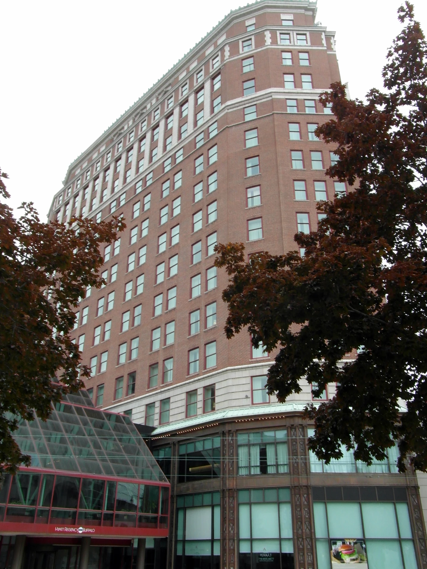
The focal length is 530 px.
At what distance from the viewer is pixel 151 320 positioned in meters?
45.7

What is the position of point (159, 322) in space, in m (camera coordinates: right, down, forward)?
(-4.57, 3.19, 44.55)

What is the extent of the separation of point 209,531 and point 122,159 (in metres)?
44.1

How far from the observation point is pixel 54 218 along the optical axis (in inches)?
3048

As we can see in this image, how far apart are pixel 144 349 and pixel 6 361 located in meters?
33.8

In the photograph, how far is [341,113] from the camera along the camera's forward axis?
1506 cm

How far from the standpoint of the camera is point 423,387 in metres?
12.1

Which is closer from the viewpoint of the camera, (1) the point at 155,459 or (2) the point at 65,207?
(1) the point at 155,459

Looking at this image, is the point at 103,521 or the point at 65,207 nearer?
the point at 103,521

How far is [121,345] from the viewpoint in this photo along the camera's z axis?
4846 cm

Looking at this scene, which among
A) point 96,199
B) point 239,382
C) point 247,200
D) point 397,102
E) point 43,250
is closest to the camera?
point 43,250

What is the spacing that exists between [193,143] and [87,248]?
38577 millimetres

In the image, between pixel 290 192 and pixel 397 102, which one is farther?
pixel 290 192

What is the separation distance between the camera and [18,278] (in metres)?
11.7

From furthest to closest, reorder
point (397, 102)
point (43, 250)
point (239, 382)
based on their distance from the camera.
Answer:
point (239, 382)
point (397, 102)
point (43, 250)

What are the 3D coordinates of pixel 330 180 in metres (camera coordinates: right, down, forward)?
(9.06, -8.07, 40.90)

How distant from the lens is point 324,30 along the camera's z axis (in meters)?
49.3

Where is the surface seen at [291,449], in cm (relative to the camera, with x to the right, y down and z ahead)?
(451, 961, 3076)

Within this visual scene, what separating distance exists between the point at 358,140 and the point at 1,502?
21.9m

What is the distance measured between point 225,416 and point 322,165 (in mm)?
20967

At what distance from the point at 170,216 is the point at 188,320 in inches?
475

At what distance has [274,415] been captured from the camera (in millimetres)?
31759

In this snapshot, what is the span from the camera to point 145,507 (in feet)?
100
